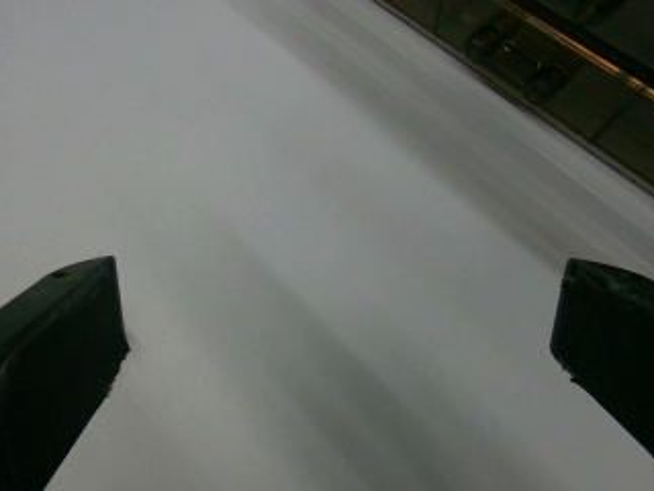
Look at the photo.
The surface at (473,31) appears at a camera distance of 0.162 m.
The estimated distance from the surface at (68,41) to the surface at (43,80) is 0.022 m.
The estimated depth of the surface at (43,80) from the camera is 0.187 m.
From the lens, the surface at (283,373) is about 0.142 m away.
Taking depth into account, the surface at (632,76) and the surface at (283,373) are 0.137 m apart.
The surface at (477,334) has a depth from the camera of 0.142 m.
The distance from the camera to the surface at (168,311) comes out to 0.150 m.
